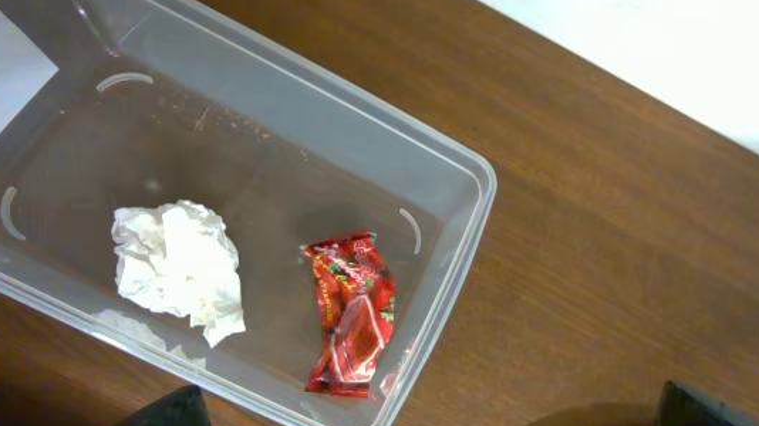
how far sideways is the red wrapper at [354, 280] from the tool tip

57 millimeters left.

What's the approach distance from the fingertips to the tissue wad at [176, 277]?

Still 184 millimeters.

Tell me whether the tissue wad at [176, 277] is left or right of the end effector.

For the tissue wad at [176, 277], it's left.

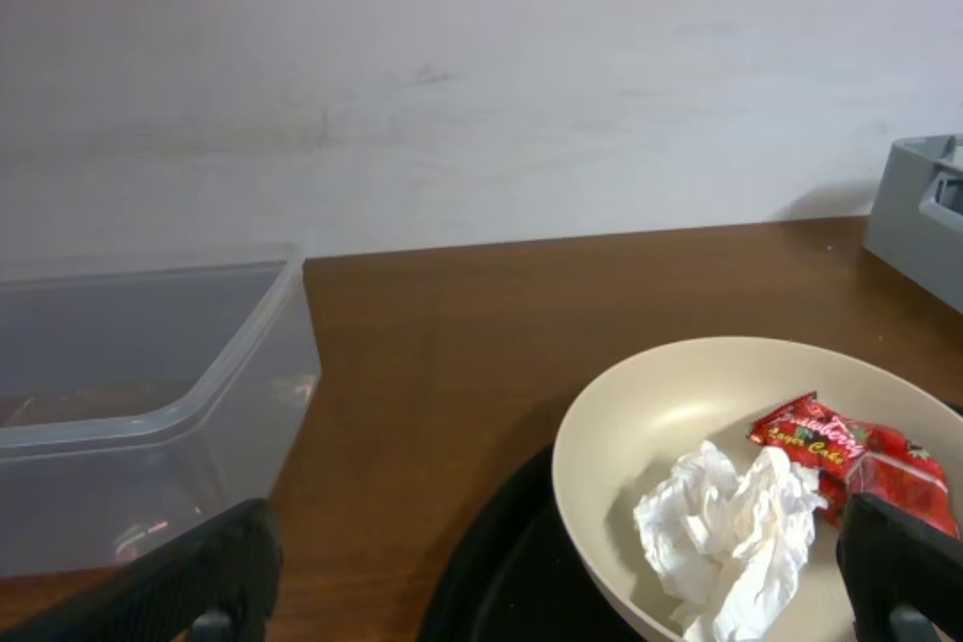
how far sideways is the white tissue wad at [726, 523] from the tool tip

69 millimeters right.

What's the approach distance from the fingertips to the white tissue wad at [726, 523]?

Still 109 millimeters.

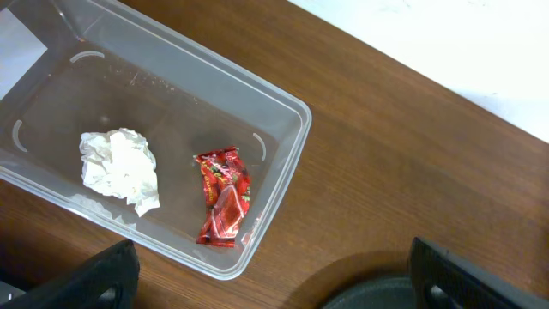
how far sideways is the red wrapper at [226, 177] from the tool tip

57 millimeters left.

What's the approach distance from the fingertips to the tissue wad at [118, 174]?

Still 184 millimeters.

